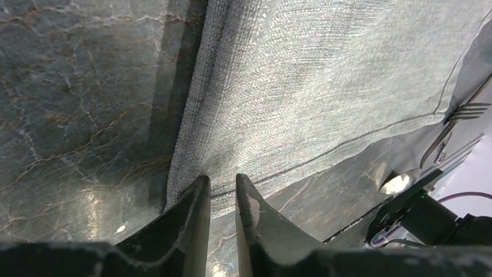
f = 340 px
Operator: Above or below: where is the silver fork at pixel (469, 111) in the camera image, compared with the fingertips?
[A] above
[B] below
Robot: A
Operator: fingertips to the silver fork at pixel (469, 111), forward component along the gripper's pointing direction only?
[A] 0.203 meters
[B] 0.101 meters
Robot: A
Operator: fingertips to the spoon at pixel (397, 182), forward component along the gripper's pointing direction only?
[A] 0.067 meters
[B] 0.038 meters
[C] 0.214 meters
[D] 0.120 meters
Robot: D
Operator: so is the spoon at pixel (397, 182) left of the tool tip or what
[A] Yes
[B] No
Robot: B
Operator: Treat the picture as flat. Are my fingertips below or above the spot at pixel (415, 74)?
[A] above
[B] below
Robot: B
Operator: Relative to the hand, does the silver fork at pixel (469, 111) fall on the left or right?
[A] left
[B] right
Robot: B
